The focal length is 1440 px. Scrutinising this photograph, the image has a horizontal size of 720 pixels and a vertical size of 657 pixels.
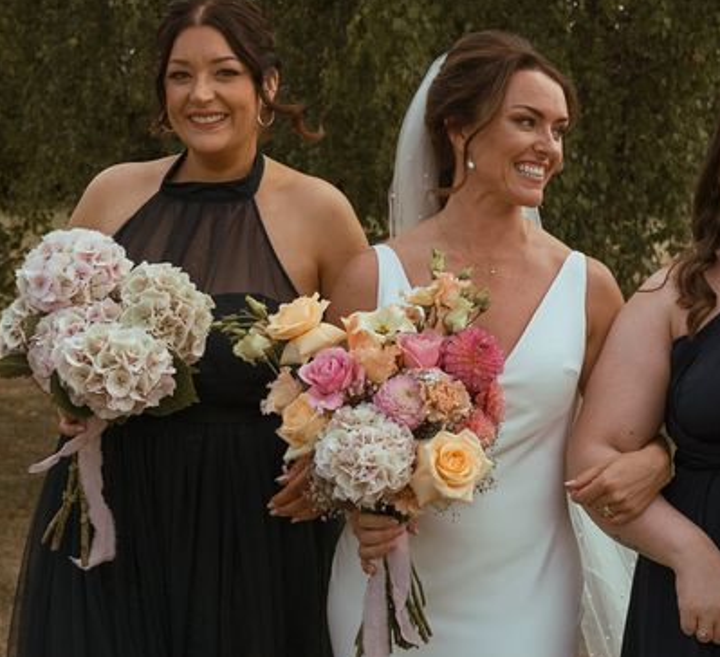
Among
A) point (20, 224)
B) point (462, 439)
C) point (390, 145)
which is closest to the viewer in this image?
point (462, 439)

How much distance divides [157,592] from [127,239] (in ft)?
3.31

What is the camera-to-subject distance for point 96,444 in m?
3.86

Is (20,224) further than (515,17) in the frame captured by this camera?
Yes

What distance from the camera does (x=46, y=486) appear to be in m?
4.20

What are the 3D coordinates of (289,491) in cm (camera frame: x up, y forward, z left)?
(-39, 349, 17)

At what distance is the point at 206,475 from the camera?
13.1 feet

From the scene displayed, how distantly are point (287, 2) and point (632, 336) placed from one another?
5982 mm

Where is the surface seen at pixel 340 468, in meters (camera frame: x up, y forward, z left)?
(-0.31, 3.22, 0.04)

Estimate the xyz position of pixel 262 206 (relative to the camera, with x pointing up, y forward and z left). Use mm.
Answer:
(360, 4248, 287)

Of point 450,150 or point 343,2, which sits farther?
point 343,2

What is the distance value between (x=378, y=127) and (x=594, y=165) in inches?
48.6

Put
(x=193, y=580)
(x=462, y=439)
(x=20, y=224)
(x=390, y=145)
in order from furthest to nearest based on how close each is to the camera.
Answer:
(x=20, y=224) → (x=390, y=145) → (x=193, y=580) → (x=462, y=439)

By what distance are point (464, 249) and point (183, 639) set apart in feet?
4.34

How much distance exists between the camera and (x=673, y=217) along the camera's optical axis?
8354 millimetres

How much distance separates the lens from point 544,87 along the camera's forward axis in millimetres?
3929

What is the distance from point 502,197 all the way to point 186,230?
923 millimetres

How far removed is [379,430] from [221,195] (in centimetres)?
128

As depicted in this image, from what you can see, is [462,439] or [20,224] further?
[20,224]

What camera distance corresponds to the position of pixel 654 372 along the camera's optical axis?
3.46m

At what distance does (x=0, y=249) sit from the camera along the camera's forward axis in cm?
1252

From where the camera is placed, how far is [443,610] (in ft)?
12.7

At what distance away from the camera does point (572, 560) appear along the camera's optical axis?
4.07 meters
